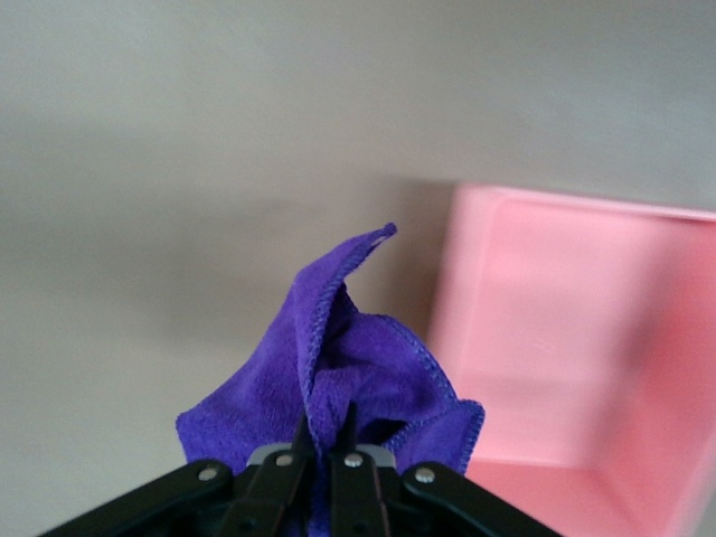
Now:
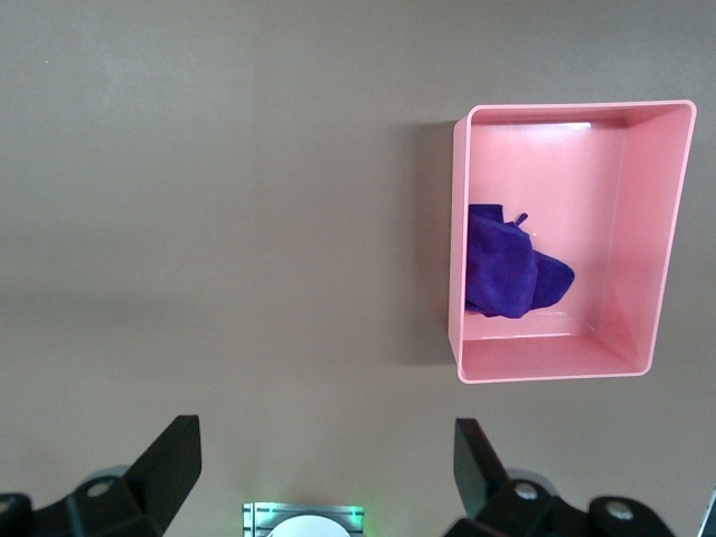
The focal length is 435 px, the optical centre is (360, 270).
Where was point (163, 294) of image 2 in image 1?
[37, 353]
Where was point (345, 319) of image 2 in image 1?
hidden
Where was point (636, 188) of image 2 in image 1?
[690, 310]
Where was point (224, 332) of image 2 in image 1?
[117, 408]
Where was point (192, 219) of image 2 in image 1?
[80, 264]
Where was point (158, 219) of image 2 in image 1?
[30, 257]
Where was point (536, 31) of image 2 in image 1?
[595, 74]
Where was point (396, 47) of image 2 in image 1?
[390, 66]
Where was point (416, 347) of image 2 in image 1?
hidden
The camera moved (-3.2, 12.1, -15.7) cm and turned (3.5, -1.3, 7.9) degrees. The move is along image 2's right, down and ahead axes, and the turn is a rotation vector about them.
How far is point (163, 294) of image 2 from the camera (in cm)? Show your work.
Match in image 1: (37, 353)
Lens distortion: small
Without the rotation = (37, 353) rotated by (-3.5, 1.3, -7.9) degrees = (63, 422)
Parallax in y = 422 - 294 = 128 px
Pixels from centre = 422 - 270 = 152 px
Depth = (focal length × move down - pixels from centre × move ahead) / parallax = (435 × 12.1 - 152 × (-15.7)) / 128 = (5263.5 - (-2386.4)) / 128 = 7649.9 / 128 = 59.8 cm
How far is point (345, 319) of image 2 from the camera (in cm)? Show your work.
Match in image 1: hidden, so can't triangulate
Estimated depth ≈ 61.1 cm
